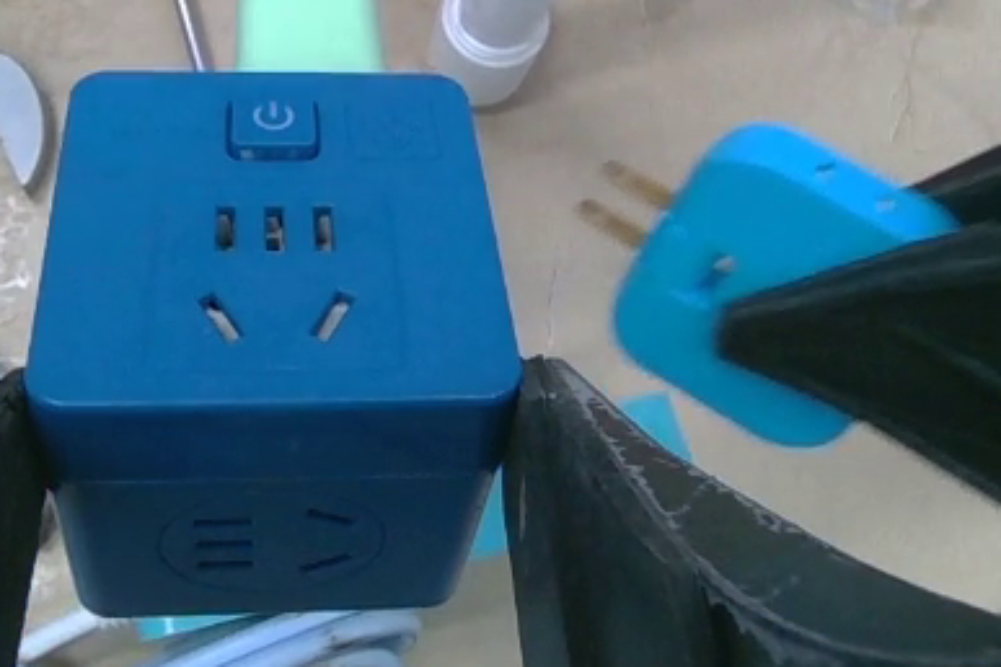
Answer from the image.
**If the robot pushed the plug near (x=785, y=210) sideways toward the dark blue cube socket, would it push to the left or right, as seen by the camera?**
left

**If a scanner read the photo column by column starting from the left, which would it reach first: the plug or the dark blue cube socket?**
the dark blue cube socket

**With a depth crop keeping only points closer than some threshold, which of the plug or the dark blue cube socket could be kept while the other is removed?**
the dark blue cube socket

